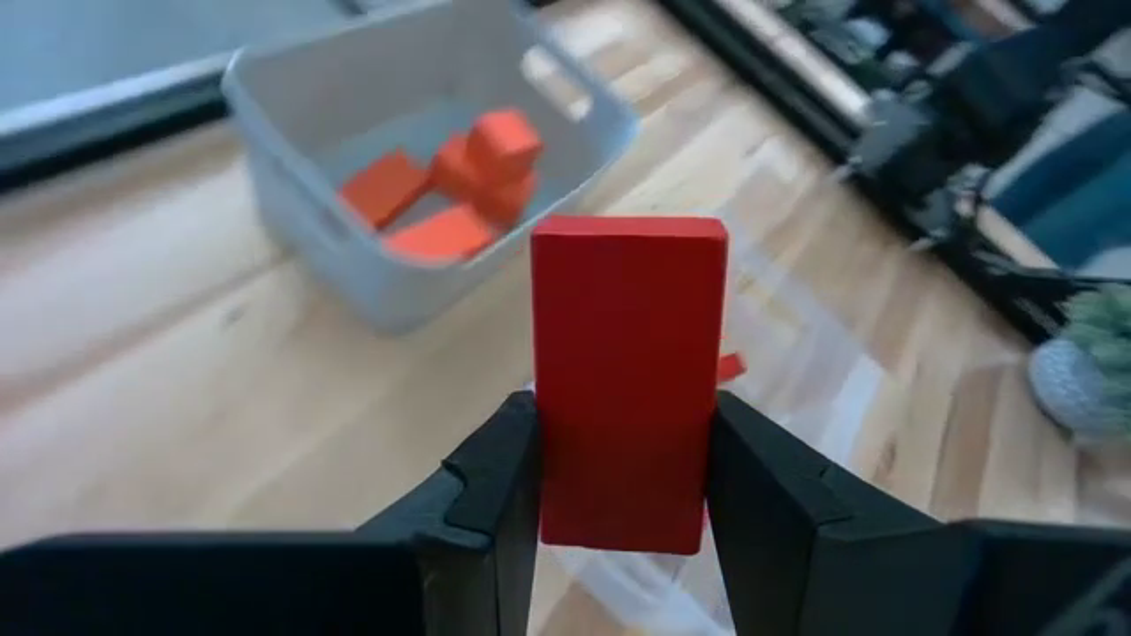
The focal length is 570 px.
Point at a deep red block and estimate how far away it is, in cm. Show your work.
Location: (630, 272)
Endpoints: (536, 386), (714, 386)
Size in pixels = 714 - 536 = 178 px
True size ≈ 2.9 cm
Distance = focal length × true size / size in pixels = 570 × 2.9 / 178 = 9.3 cm
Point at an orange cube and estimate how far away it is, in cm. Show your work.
Location: (382, 191)
Endpoints: (368, 168), (407, 207)
Size in pixels = √((407 - 368)² + (207 - 168)²) = 55 px
True size ≈ 3.2 cm
Distance = focal length × true size / size in pixels = 570 × 3.2 / 55 = 33.2 cm
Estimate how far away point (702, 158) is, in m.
0.51
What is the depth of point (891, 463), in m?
0.42
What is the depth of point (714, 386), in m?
0.09
